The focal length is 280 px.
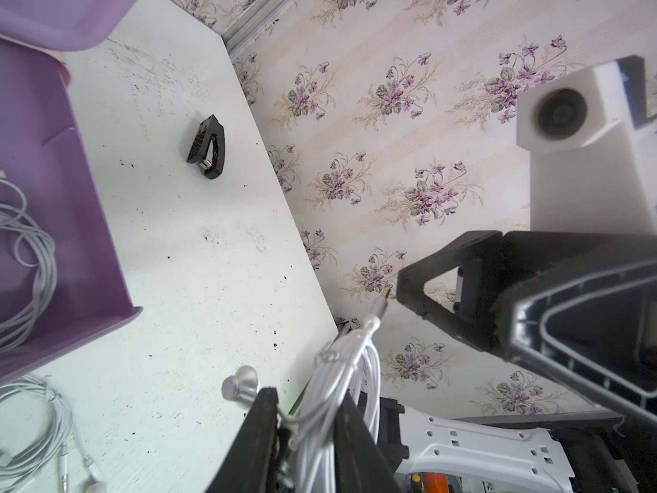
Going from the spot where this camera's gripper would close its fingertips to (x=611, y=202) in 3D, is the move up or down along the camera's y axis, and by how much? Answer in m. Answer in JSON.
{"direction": "up", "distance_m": 0.068}

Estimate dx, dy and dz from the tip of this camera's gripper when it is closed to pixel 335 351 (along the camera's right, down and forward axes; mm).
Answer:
(10, -15, 1)

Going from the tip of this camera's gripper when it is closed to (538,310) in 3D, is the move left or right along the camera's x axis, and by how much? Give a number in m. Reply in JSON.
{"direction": "right", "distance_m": 0.080}

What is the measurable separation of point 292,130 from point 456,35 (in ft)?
1.260

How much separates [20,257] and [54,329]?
1.78 inches

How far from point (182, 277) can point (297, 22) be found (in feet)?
2.054

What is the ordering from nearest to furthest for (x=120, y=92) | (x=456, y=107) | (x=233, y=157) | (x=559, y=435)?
1. (x=120, y=92)
2. (x=559, y=435)
3. (x=233, y=157)
4. (x=456, y=107)

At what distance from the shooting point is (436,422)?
0.383m

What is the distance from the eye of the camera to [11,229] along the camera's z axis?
146mm

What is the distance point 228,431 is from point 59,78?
0.347m

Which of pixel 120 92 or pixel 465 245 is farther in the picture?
pixel 120 92

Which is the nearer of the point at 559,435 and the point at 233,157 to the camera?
the point at 559,435

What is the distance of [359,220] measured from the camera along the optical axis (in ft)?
2.236

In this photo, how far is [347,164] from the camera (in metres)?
0.668

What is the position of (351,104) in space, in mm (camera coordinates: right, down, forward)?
(50, -307, 642)

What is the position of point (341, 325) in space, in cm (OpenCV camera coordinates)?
(3.1, 19.2, 72.4)

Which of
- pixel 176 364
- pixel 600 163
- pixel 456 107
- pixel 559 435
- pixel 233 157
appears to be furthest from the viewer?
pixel 456 107

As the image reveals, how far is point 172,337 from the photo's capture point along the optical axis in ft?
0.964

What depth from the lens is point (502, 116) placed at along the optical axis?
22.13 inches

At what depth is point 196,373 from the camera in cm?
30.6

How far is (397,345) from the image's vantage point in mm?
705

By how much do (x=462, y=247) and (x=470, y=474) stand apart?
344 millimetres

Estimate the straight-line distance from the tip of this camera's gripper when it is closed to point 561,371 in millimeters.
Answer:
89

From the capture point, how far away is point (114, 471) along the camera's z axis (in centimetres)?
21.4

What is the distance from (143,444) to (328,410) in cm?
25.8

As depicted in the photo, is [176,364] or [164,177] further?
[164,177]

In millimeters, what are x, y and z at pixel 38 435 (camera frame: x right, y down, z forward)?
(-208, 127, 181)
